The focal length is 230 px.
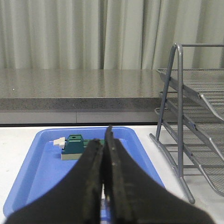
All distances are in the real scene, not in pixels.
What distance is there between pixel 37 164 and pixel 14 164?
0.192ft

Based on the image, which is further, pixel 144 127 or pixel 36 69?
pixel 36 69

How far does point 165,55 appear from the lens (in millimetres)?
1370

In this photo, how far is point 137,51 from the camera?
132.4 cm

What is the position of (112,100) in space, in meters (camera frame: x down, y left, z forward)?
(-0.038, -0.002, 0.720)

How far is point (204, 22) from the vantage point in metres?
1.341

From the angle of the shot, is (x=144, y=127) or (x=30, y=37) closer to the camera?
(x=144, y=127)

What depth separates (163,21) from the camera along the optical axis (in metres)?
1.285

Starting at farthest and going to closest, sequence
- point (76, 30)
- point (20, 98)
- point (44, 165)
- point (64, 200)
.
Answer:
1. point (76, 30)
2. point (20, 98)
3. point (44, 165)
4. point (64, 200)

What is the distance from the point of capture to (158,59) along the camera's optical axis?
1.361m

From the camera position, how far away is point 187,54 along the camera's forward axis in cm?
137.9

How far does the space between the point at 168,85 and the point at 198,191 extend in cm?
22.9

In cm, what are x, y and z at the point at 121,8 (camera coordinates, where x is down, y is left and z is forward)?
(-57.1, -5.5, 124.3)

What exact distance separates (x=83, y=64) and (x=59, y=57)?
5.80 inches

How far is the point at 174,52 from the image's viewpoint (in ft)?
1.571

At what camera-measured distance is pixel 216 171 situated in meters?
0.493

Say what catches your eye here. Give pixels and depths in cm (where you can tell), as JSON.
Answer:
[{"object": "rack", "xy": [215, 135]}, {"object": "tray", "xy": [42, 172], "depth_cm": 48.8}]
